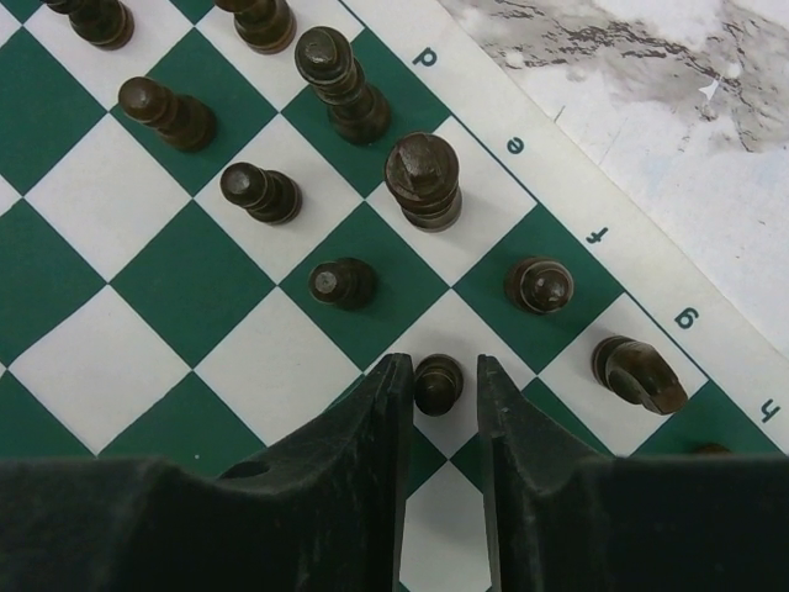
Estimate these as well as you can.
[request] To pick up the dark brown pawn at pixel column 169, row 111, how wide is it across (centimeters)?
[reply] ~1.1 centimeters
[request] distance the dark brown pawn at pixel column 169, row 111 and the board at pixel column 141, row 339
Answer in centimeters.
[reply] ~6.8 centimeters
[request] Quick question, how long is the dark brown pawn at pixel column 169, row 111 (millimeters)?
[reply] ~27 millimeters
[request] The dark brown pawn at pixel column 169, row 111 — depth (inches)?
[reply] ~5.6 inches
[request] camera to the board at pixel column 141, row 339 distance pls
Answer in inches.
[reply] ~6.4 inches
